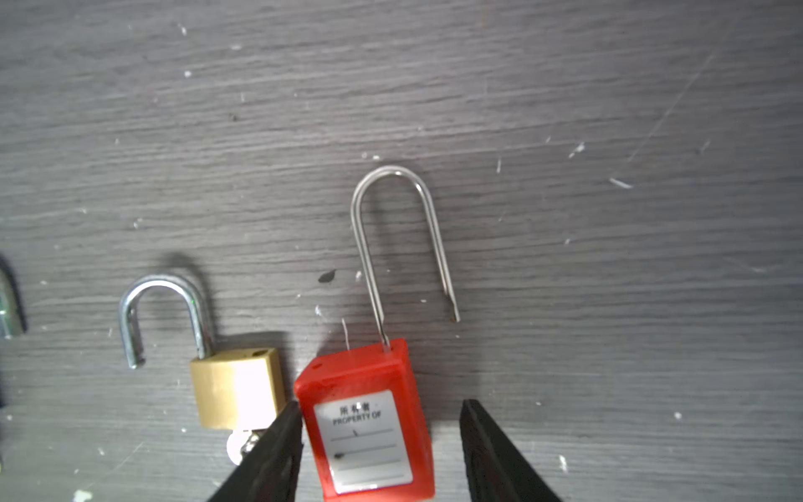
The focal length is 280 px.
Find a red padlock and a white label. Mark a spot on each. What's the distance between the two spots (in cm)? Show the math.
Red padlock: pixel (355, 388), depth ≈ 8.9 cm
White label: pixel (358, 422), depth ≈ 9.0 cm
Offset across the image ≈ 1.1 cm
Depth offset = 9.0 - 8.9 = 0.1 cm
Total distance = √(offset across the image² + depth offset²) = √(1.1² + 0.1²) = 1.1 cm
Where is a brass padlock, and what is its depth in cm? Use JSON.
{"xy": [238, 384], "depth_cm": 10.9}
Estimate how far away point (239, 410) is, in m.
0.110
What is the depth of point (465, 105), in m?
0.098
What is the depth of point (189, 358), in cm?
12.1
